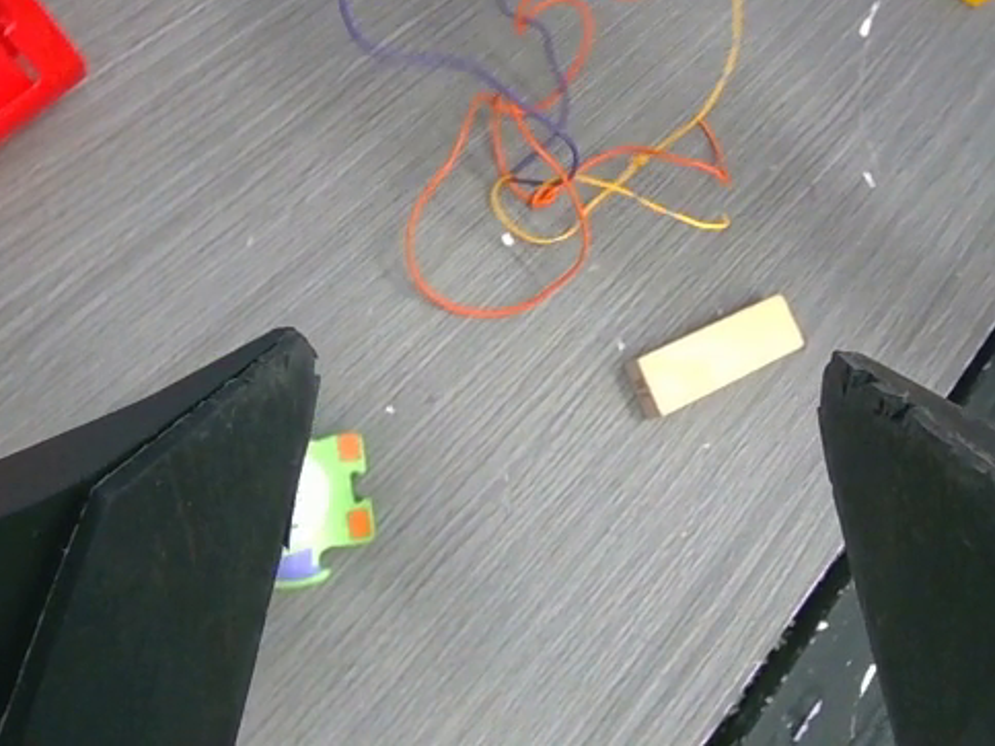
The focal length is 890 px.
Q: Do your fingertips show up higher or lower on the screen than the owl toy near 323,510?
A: higher
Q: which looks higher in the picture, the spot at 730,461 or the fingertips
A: the fingertips
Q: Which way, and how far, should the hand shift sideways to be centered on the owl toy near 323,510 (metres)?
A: left 0.081
